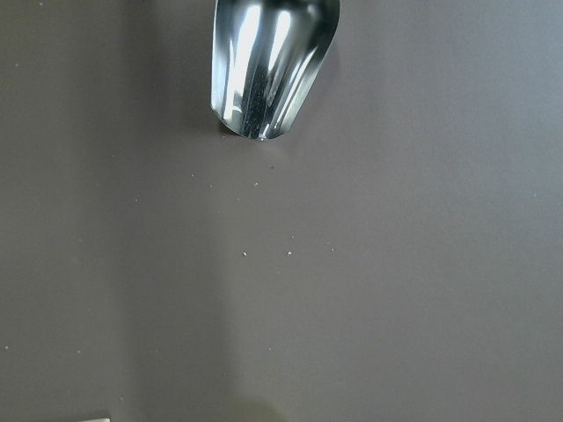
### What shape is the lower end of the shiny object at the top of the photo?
Rounded and curved

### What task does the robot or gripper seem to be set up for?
Probably scooping something up

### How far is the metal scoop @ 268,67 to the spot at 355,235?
6.3in.

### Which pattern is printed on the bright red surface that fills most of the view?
None; it's plain dark grey, not red

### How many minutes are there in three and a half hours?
210 minutes

